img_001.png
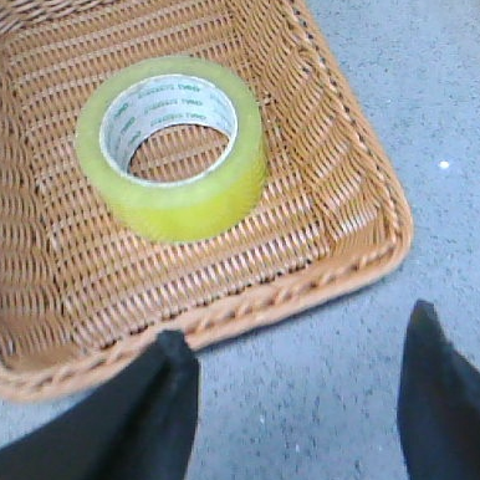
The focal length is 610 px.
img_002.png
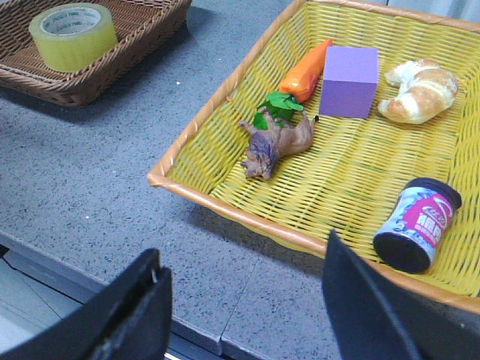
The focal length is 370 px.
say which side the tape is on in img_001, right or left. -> left
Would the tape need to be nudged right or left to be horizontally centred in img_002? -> right
